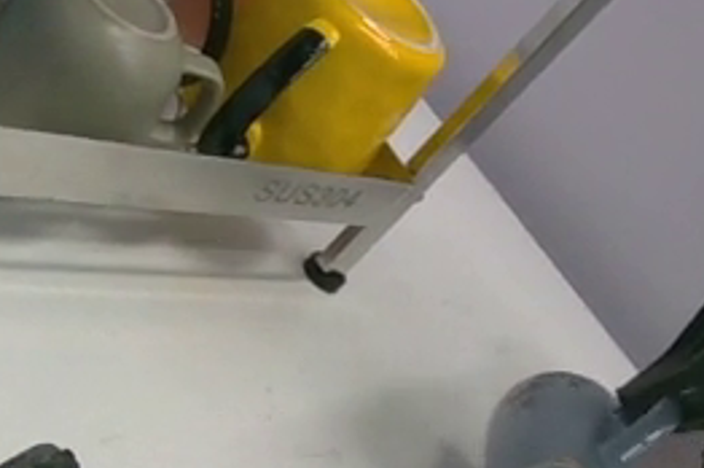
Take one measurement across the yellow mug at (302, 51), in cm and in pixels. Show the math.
Physical span ≈ 8.0 cm
Edges: (242, 6), (399, 123)
Span in pixels = √((399 − 242)² + (123 − 6)²) = 196 px
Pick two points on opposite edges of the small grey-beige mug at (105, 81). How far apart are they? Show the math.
Physical span ≈ 8.0 cm
Edges: (11, 0), (180, 146)
Span in pixels = √((180 − 11)² + (146 − 0)²) = 223 px
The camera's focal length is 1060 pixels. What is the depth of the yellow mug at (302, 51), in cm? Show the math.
Distance = focal length × physical span ÷ span in pixels = 1060 × 8.0 ÷ 196 = 43.3 cm
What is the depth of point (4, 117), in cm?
35.3
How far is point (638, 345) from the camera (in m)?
0.817
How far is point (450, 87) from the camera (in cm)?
87.3
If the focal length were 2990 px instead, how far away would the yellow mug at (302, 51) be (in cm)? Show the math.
Distance = focal length × physical span ÷ span in pixels = 2990 × 8.0 ÷ 196 = 122.0 cm
